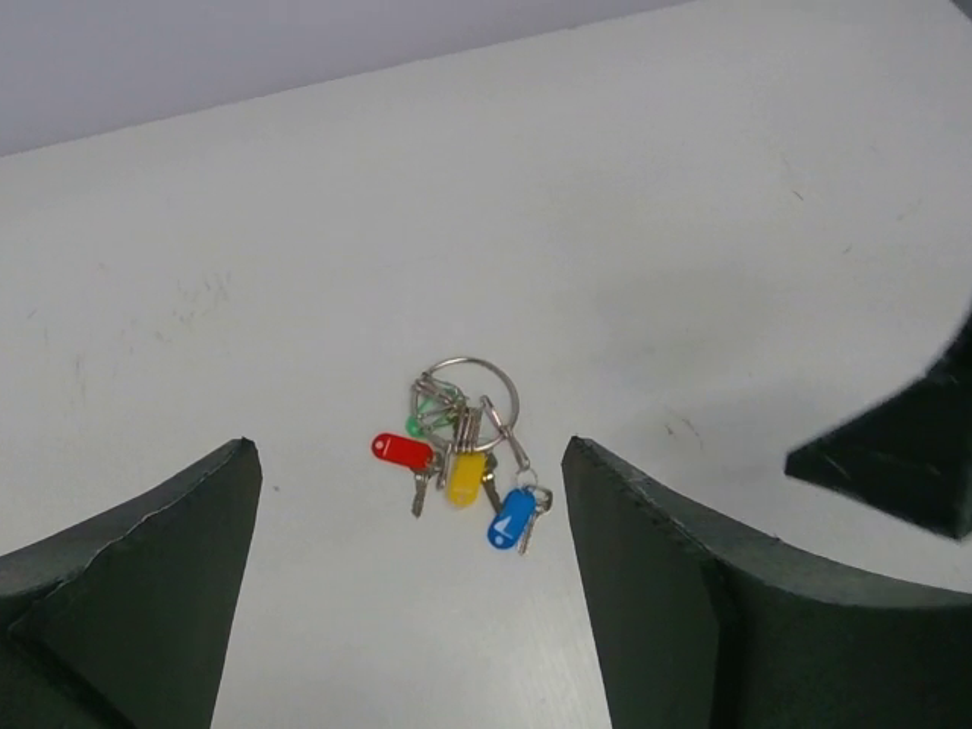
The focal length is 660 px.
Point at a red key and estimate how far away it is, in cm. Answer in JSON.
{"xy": [400, 453], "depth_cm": 50.7}
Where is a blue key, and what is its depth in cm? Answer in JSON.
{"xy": [514, 518], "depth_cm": 47.8}
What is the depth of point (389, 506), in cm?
49.1
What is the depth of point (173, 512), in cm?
9.7
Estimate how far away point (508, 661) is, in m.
0.439
